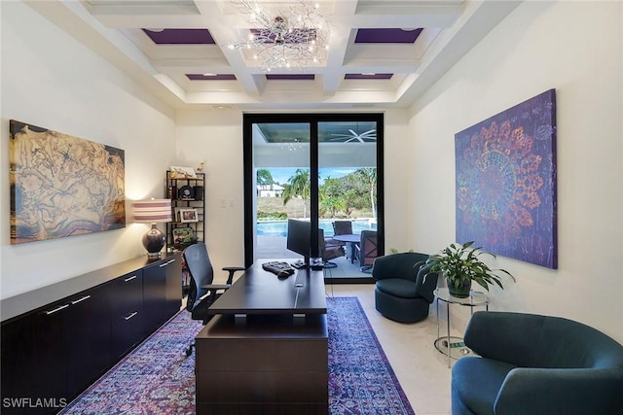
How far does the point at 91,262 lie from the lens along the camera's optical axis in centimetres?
262

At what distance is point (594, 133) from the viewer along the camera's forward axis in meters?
1.56

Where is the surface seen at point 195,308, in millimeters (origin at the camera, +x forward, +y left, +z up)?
(2469, 1076, -937)

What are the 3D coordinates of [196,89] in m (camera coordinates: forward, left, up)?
(4.11, 1.78, 1.81)

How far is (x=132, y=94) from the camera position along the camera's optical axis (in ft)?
10.9

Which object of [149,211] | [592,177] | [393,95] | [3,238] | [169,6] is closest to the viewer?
[592,177]

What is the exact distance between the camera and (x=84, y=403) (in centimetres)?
194

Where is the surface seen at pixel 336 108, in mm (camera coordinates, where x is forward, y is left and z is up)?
(4402, -410, 1638)

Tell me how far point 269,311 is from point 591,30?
262cm

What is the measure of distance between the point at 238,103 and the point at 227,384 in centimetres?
372

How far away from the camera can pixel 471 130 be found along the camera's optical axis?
266 centimetres

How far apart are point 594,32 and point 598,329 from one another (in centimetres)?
174

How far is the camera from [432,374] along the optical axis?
88.7 inches

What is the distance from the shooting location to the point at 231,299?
1.98 metres

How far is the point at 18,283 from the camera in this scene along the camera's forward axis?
6.42 feet

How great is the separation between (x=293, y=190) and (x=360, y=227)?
138 cm

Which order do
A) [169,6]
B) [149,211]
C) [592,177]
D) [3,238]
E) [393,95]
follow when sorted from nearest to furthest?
[592,177]
[3,238]
[169,6]
[149,211]
[393,95]

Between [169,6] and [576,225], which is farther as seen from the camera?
[169,6]

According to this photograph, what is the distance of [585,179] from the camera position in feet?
5.28

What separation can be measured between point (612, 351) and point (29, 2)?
14.2 ft

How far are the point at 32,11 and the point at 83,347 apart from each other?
105 inches

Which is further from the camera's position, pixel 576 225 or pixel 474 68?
pixel 474 68

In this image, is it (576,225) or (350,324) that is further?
(350,324)
